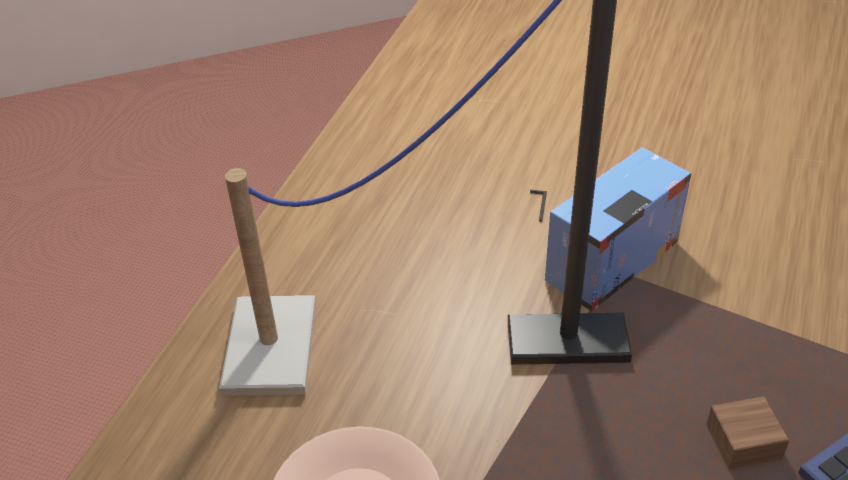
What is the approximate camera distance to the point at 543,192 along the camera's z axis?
111.3 cm

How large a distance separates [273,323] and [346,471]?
163 mm

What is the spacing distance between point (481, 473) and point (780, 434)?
256 millimetres

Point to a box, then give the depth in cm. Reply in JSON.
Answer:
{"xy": [622, 225], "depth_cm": 93.1}

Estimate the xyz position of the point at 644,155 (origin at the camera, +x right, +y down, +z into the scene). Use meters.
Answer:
(0.227, -0.087, 1.007)

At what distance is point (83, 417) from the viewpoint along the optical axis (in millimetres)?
1965

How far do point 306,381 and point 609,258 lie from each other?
1.025 feet

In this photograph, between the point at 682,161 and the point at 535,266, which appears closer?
the point at 535,266

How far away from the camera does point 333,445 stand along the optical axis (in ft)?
2.796

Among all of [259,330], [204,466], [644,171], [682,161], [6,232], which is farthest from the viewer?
[6,232]

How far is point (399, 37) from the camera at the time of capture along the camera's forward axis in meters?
1.372

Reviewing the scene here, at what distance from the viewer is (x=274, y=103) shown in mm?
2753

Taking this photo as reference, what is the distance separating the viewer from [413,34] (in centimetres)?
137.7

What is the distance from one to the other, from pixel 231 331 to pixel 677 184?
1.518 ft

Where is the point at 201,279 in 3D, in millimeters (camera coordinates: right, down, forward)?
(-510, 91, 2245)

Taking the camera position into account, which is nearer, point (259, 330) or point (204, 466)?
point (204, 466)

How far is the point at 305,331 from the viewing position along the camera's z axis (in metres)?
0.950

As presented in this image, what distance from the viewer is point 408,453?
0.842m
